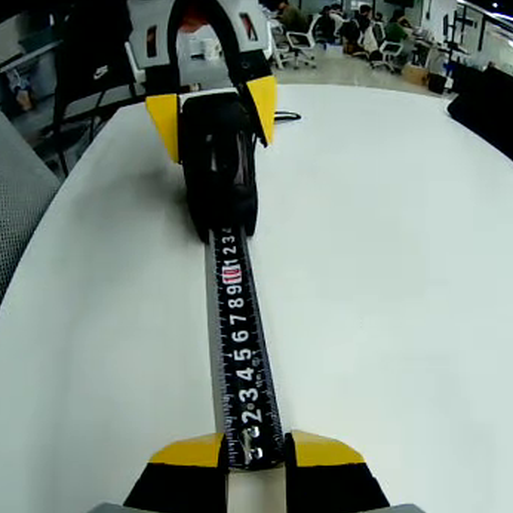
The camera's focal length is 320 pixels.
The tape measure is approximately 2.2 cm in width.
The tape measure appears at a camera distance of 13.5 cm.
